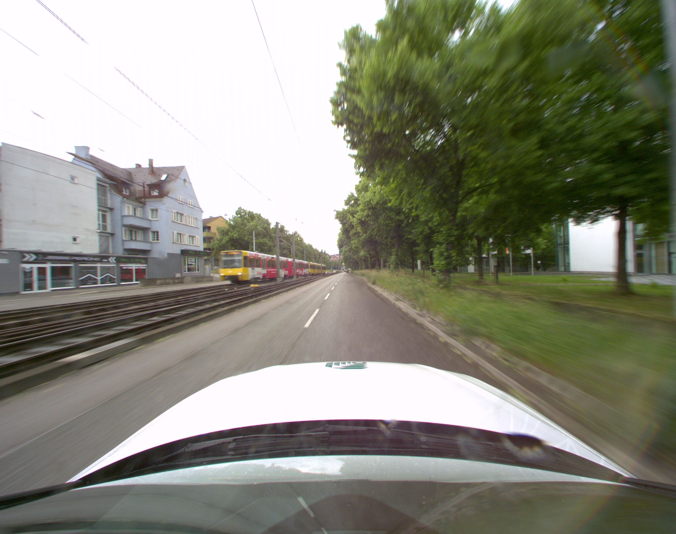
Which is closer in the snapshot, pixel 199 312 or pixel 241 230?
pixel 199 312

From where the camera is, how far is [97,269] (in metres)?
25.1

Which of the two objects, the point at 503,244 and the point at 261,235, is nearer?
the point at 503,244

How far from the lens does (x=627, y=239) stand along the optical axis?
949cm

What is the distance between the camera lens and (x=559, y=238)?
122 feet

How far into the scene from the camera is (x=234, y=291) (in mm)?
16645

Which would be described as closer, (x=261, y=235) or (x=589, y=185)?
(x=589, y=185)

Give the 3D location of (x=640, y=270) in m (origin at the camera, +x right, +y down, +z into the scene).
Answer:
(35.73, 0.55, 30.31)

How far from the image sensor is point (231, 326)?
6.79m

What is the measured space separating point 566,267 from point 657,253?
989cm

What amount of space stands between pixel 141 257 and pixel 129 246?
3.04m

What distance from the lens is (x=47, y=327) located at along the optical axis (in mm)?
6876

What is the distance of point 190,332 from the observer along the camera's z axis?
615 centimetres

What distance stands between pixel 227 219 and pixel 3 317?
57285mm

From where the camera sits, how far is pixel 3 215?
71.4 feet

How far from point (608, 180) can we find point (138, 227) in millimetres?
44446

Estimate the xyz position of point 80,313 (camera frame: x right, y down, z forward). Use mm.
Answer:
(-9370, 1689, 9055)

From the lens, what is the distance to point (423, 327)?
20.9 feet

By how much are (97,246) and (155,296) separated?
869 inches

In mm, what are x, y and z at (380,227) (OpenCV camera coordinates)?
(3513, -3488, 23343)

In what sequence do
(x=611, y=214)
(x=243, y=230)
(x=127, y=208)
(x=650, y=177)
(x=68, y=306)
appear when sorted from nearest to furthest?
(x=650, y=177) < (x=611, y=214) < (x=68, y=306) < (x=127, y=208) < (x=243, y=230)

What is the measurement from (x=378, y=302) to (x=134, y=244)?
35348mm

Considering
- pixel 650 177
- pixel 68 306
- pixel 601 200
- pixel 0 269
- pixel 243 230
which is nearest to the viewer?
pixel 650 177
